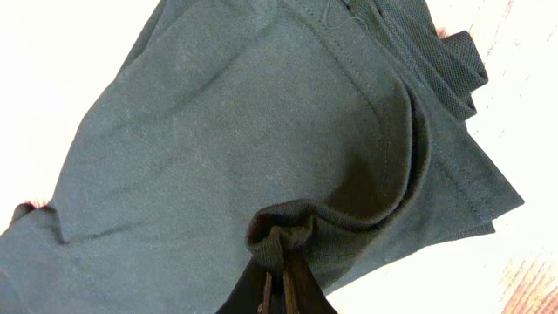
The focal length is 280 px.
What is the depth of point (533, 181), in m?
0.142
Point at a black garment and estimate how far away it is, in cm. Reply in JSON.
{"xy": [288, 103], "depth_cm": 15.8}
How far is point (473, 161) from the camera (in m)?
0.137
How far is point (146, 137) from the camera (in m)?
0.189
